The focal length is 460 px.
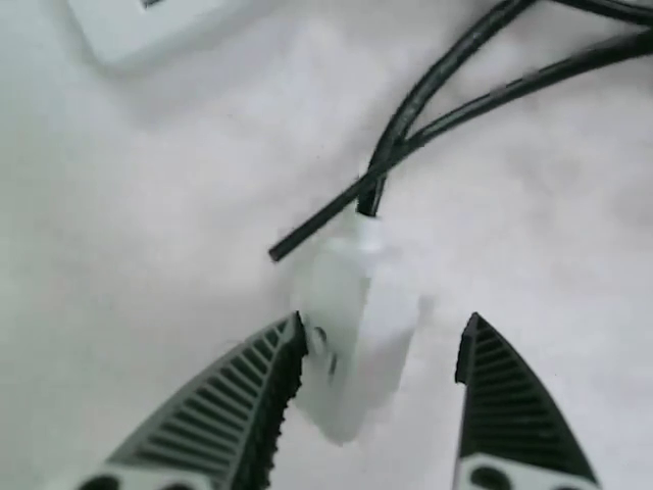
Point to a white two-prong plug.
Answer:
[352, 337]

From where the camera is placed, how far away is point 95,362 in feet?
0.474

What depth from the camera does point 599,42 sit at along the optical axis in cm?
10.8

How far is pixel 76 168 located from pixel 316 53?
72 millimetres

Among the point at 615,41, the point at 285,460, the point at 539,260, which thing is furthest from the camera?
the point at 285,460

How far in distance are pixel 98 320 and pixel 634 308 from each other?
0.508 feet

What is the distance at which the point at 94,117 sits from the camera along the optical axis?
121 mm

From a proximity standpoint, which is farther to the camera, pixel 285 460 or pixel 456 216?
pixel 285 460

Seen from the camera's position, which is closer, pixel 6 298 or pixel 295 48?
pixel 295 48

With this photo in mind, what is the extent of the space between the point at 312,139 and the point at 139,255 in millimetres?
60

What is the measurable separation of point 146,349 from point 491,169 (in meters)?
0.113

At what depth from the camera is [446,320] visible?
133mm

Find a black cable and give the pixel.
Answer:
(433, 80)

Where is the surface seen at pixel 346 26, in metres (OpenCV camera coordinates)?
(0.004, -0.052, 0.110)

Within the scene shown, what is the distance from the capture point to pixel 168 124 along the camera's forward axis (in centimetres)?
12.0

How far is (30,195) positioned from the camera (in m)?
0.129

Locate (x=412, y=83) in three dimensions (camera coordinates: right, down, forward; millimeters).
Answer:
(21, -40, 113)

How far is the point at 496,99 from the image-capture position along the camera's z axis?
0.363ft

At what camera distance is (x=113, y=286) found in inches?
5.34
